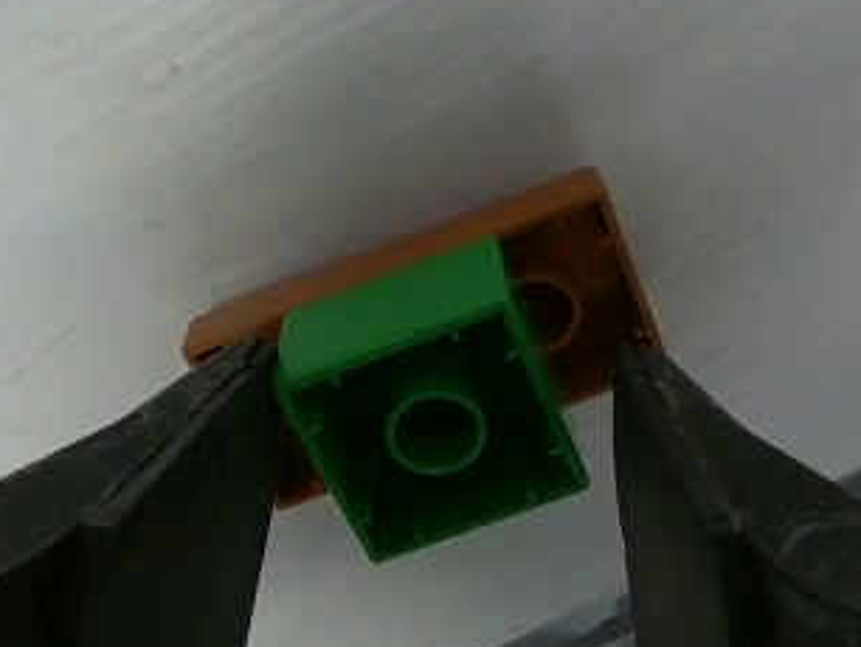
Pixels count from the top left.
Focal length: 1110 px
Left/right direction to push the small green lego at pixel (420, 400) to the orange-brown lego at pixel (575, 277): right.
Toward the orange-brown lego at pixel (575, 277), the small green lego at pixel (420, 400) must move in the image in this vertical direction: up.
